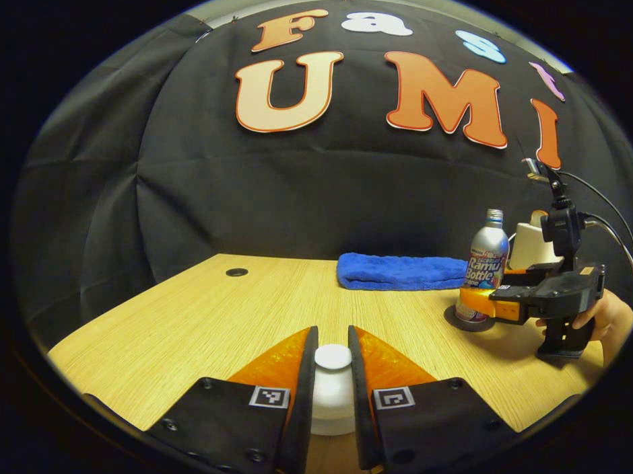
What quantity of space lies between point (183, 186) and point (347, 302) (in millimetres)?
586

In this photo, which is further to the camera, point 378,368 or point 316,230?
point 316,230

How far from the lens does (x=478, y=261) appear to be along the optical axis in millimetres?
240

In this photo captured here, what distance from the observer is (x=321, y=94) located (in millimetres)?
451

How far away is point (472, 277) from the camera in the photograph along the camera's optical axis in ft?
0.82

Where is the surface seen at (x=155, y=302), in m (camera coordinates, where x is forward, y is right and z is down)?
(0.308, -0.308, 0.137)

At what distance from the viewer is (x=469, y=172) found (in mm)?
459

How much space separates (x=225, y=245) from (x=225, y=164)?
0.27 meters

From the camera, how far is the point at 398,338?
0.25 metres

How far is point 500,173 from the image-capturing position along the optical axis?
1.386ft

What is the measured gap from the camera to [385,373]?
0.08 meters

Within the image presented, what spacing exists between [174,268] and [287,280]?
0.44 m

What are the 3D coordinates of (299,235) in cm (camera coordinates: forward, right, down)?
(58.9, -4.7, -0.4)

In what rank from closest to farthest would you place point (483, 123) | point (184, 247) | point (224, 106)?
point (483, 123), point (224, 106), point (184, 247)

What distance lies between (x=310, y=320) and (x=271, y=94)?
63.4 centimetres

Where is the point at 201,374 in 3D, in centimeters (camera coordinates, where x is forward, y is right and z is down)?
(16.7, -13.2, 17.2)

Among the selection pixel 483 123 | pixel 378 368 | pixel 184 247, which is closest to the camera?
pixel 378 368

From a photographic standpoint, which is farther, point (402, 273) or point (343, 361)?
point (402, 273)

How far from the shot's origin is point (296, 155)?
1.692ft

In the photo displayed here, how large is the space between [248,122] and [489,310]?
27.41 inches

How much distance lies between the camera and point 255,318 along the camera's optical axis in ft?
1.03

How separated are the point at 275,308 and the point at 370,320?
0.527 feet

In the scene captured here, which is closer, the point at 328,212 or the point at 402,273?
the point at 402,273
